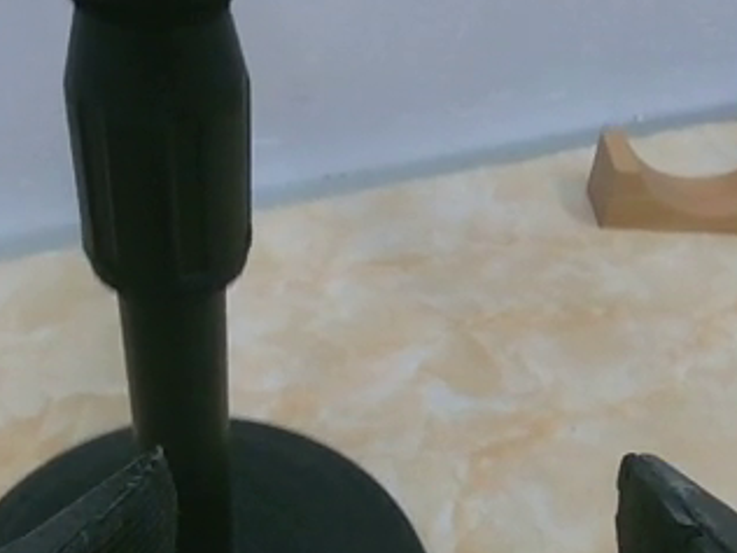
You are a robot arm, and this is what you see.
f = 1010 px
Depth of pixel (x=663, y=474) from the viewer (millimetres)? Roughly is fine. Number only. 132
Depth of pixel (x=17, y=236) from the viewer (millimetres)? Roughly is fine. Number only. 345
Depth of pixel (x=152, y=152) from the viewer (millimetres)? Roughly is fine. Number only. 131
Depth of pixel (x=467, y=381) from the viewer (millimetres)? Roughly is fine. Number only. 294
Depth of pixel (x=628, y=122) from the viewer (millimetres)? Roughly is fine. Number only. 444
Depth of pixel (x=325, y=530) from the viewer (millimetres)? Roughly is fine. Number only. 230
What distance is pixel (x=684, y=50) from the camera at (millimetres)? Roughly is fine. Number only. 445
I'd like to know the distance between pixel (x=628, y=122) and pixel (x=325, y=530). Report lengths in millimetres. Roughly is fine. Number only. 278
